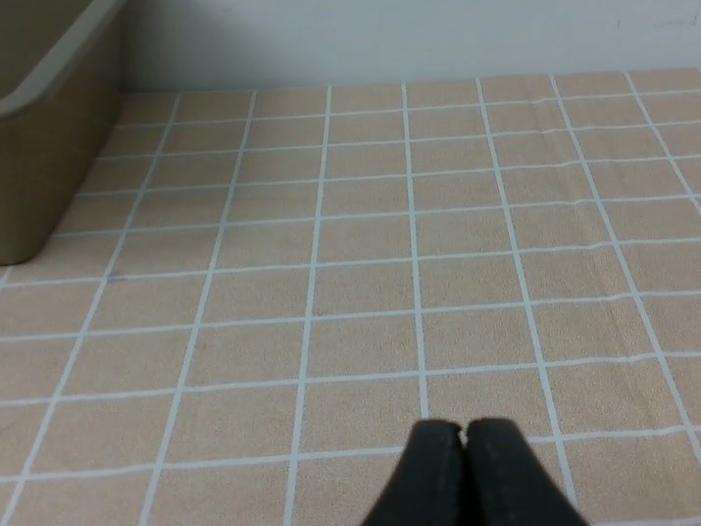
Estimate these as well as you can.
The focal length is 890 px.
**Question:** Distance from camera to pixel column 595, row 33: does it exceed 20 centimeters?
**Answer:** Yes.

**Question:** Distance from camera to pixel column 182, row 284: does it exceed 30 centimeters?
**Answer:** Yes.

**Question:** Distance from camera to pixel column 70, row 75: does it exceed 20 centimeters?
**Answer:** Yes.

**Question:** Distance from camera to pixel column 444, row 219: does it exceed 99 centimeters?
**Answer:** No.

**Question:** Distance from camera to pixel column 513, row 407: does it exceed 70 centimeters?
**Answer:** No.

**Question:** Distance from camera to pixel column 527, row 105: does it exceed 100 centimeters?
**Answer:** No.

